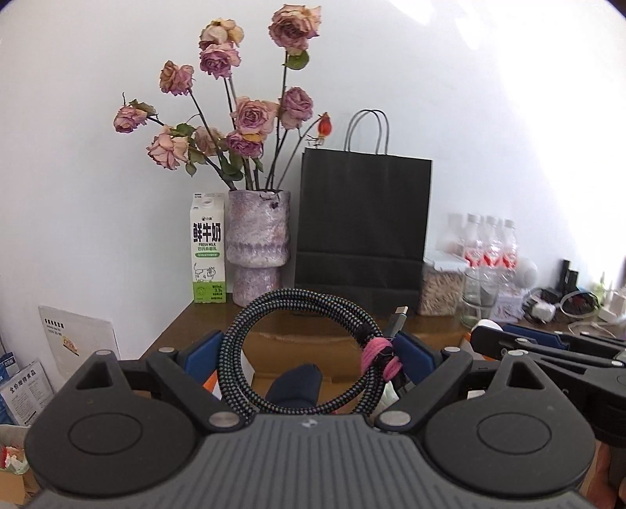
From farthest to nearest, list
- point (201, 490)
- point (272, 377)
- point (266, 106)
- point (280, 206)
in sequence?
point (280, 206)
point (266, 106)
point (272, 377)
point (201, 490)

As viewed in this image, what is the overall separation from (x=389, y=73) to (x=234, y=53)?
0.389m

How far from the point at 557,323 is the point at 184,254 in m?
0.967

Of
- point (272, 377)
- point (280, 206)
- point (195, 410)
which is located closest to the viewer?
point (195, 410)

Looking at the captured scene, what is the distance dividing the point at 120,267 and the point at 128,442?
0.822m

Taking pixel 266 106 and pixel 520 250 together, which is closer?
pixel 266 106

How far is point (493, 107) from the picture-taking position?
1.872 ft

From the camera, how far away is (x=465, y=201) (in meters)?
0.636

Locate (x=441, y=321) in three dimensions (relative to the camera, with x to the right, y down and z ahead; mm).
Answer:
(281, 128, 574)

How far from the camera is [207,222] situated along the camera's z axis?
56.8cm

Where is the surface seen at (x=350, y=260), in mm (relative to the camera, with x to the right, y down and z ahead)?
(77, -3, 566)

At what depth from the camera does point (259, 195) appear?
52.2 cm

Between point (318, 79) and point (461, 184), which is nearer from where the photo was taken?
point (318, 79)

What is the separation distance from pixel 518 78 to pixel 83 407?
97.9 centimetres

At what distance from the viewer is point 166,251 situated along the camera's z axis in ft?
2.238

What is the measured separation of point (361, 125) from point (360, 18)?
0.995 ft

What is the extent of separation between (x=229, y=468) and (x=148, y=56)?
2.882 ft

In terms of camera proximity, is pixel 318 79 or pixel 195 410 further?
pixel 318 79

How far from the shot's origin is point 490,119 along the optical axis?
1.904 feet

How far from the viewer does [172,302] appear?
717 millimetres

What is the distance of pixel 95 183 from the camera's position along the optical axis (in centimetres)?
63.7

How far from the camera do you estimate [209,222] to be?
1.870 feet

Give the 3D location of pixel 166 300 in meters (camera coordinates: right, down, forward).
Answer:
(-0.387, 0.104, 0.716)
